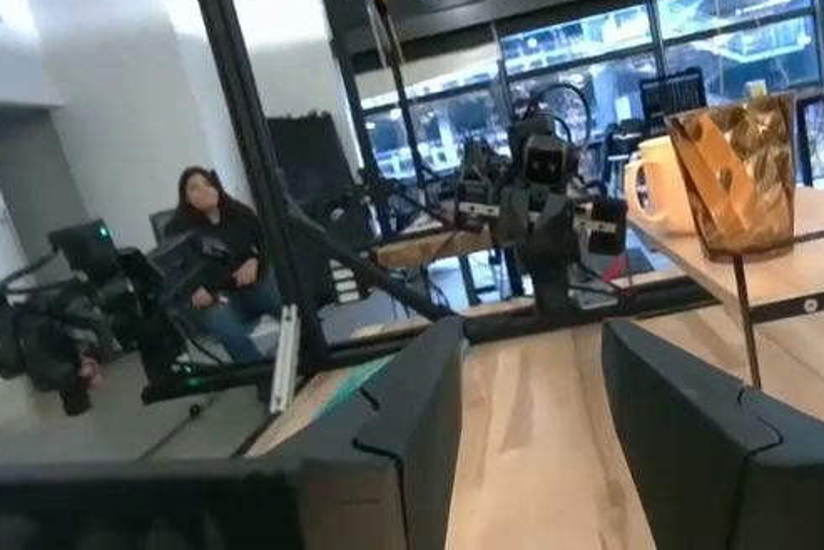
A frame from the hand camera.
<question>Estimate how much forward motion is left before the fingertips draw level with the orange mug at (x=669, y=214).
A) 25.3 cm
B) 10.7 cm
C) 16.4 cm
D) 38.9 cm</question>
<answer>D</answer>
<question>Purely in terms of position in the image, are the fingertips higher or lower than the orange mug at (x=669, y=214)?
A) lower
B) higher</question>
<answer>A</answer>
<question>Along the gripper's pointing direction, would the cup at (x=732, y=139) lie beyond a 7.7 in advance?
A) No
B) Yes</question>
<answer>B</answer>
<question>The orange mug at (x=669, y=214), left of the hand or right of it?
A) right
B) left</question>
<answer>A</answer>
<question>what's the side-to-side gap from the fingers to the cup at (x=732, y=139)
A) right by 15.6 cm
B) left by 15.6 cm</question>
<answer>A</answer>
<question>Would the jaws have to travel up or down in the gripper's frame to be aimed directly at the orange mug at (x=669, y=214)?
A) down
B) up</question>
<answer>A</answer>
